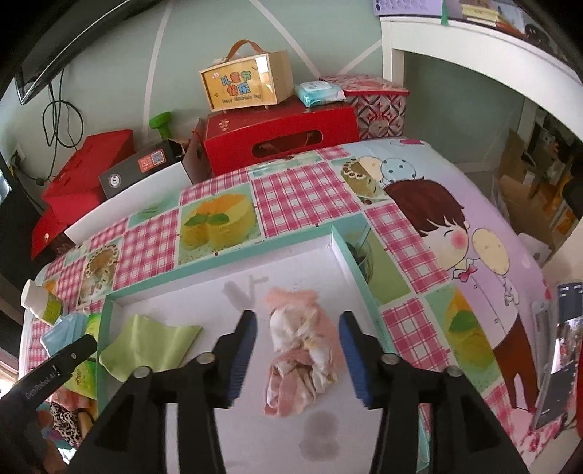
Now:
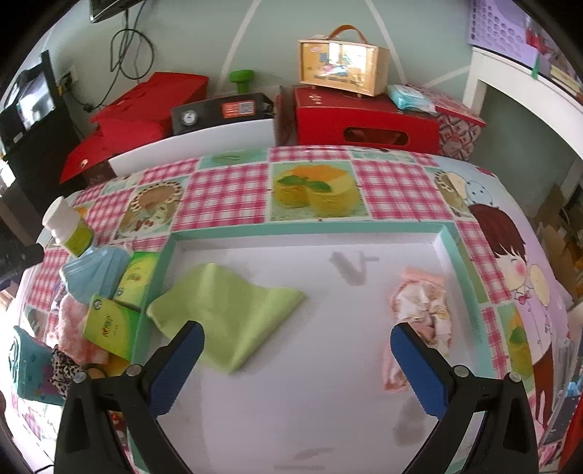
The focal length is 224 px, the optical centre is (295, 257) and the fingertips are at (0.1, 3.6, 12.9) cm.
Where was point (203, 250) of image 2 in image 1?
[134, 303]
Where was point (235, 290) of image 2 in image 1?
[152, 333]
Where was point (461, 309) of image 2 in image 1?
[360, 316]
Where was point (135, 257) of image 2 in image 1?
[90, 319]
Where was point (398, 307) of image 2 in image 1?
[272, 334]
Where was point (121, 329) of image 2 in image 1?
[87, 377]
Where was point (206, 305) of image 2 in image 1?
[136, 349]
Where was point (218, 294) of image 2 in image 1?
[142, 339]
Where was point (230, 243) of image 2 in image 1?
[150, 293]
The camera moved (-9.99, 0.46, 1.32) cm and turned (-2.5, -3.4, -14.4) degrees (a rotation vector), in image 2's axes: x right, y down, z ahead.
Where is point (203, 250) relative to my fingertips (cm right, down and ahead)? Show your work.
Match in image 1: (134, 303)
Lens distortion: too large to triangulate
Estimated depth ≈ 22.4 cm
Right of the camera ≈ -9.7 cm
Down from the camera ≈ -0.7 cm
Offset = (right, down, depth) − fingertips = (-9.7, -0.7, 22.4) − (0.1, 3.6, 12.9) = (-9.8, -4.3, 9.5) cm
Would the fingertips close on that exact spot? no
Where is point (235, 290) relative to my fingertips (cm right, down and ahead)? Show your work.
Match in image 1: (152, 333)
Lens distortion: too large to triangulate
Estimated depth ≈ 19.1 cm
Right of the camera ≈ -5.3 cm
Down from the camera ≈ 2.9 cm
Offset = (right, down, depth) − fingertips = (-5.3, 2.9, 19.1) − (0.1, 3.6, 12.9) = (-5.4, -0.7, 6.2) cm
Would the fingertips close on that exact spot? no
